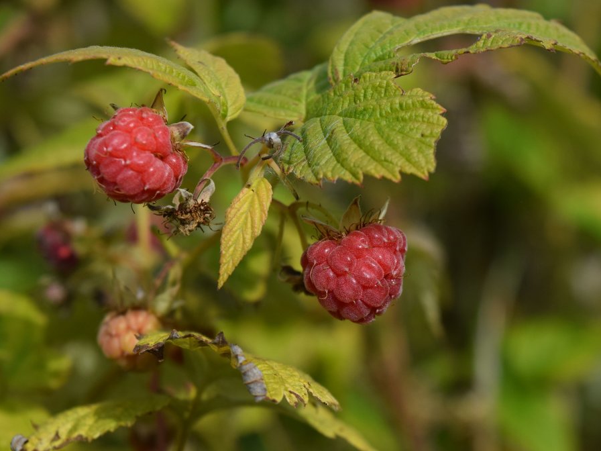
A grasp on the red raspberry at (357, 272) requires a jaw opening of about 1.6 cm.
